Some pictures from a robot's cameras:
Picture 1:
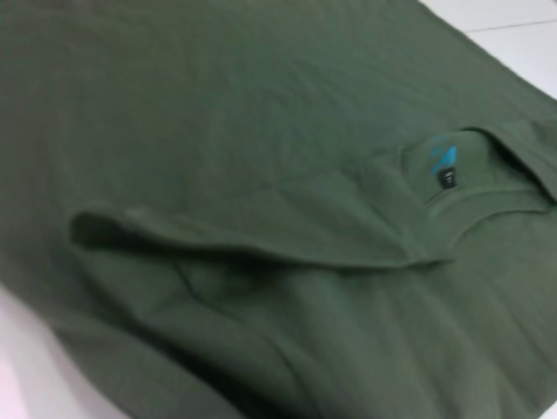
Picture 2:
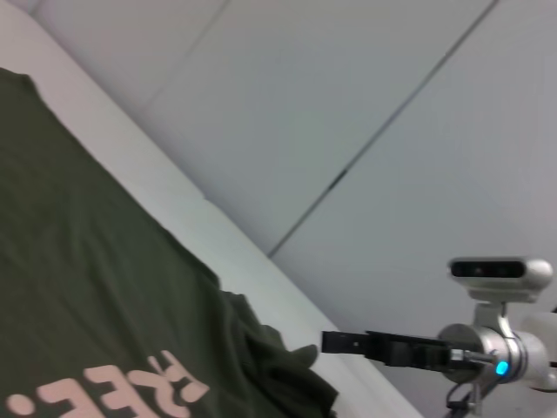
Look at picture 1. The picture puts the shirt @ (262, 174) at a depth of 331 mm.
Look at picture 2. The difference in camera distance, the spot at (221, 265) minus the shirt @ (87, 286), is 280 mm.
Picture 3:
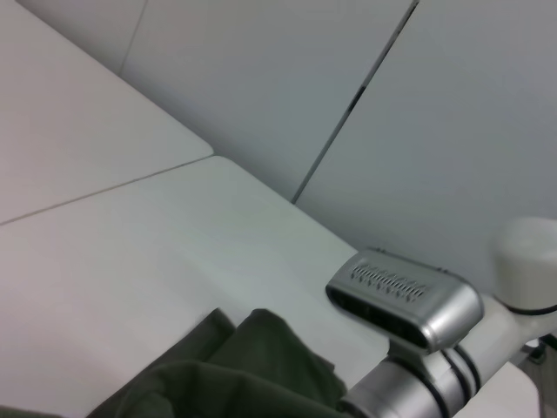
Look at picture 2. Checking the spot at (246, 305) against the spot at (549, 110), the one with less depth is the spot at (246, 305).
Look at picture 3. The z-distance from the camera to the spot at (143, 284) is 519 mm.
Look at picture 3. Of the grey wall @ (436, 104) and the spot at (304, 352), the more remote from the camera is the grey wall @ (436, 104).
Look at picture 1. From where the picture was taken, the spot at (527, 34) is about 634 mm away.
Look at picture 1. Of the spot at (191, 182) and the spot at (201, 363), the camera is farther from the spot at (191, 182).
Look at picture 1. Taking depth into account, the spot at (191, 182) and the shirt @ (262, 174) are 46 mm apart.
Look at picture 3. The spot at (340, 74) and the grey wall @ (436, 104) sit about 147 mm from each other.
